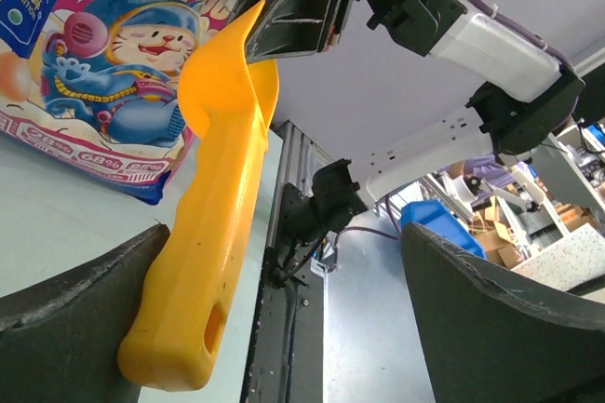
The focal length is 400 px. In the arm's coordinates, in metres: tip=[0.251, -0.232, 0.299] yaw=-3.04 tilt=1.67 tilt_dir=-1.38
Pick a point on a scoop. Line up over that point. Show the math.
Scoop: pixel (227, 88)
Spot straight below the gripper: below the image
Error right in the image ≈ -0.038 m
Error up in the image ≈ 0.049 m
Image right, in the arm's axes = (cos(yaw), sin(yaw)) = (cos(-3.04), sin(-3.04)) = (-0.995, -0.101)
Image up, in the arm's axes = (-sin(yaw), cos(yaw)) = (0.101, -0.995)
Move = error right × image right + error up × image up = -0.038 × (-0.995, -0.101) + 0.049 × (0.101, -0.995) = (0.043, -0.045) m
New position = tip + move = (0.251, -0.232) + (0.043, -0.045) = (0.294, -0.277) m
Distance to move = √(0.043² + (-0.045)²) = 0.062 m
Lined up already (within 0.02 m)? 0.062 ≥ 0.02, so no
